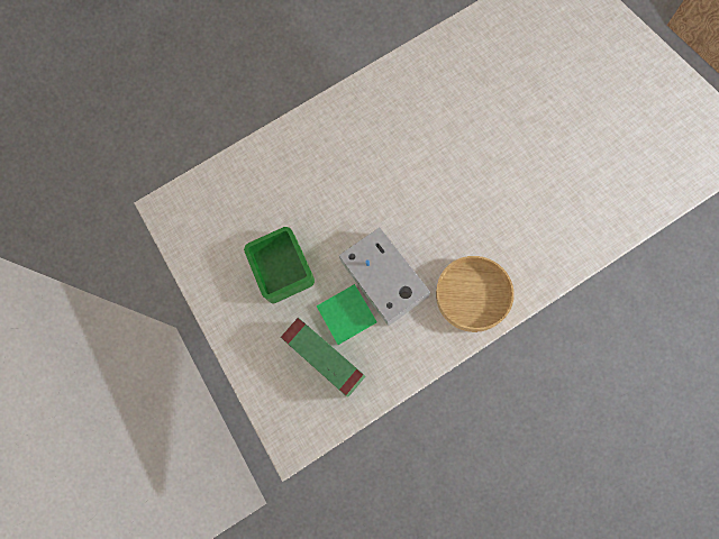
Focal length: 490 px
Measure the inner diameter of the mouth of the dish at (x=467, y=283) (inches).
4.3

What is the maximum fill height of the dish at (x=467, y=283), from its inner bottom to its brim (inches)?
0.8

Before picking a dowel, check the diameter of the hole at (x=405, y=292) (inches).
0.8

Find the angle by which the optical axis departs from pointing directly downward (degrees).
17

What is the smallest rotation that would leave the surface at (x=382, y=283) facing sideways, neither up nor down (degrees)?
90

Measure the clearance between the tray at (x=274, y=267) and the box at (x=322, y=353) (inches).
1.9

